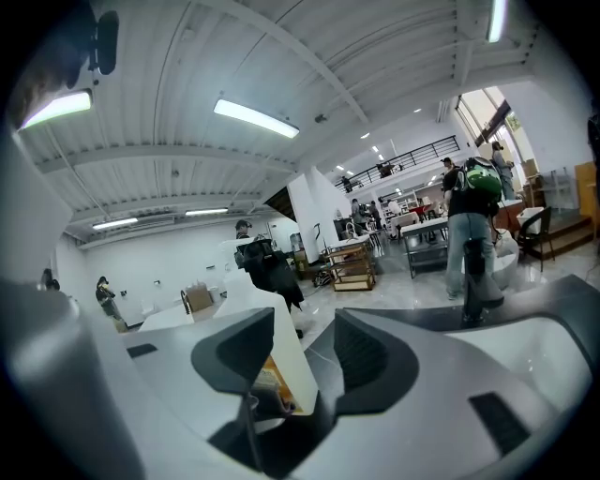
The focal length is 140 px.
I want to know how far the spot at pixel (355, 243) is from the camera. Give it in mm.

Somewhere near 2413 millimeters.

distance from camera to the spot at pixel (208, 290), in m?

Somewhere near 3.86 meters.

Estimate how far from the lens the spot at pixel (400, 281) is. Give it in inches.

77 inches from the camera.

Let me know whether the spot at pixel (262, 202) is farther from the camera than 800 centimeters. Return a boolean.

false

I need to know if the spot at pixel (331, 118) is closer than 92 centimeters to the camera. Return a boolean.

false

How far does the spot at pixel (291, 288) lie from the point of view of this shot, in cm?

The camera is 146 centimeters from the spot at pixel (291, 288).

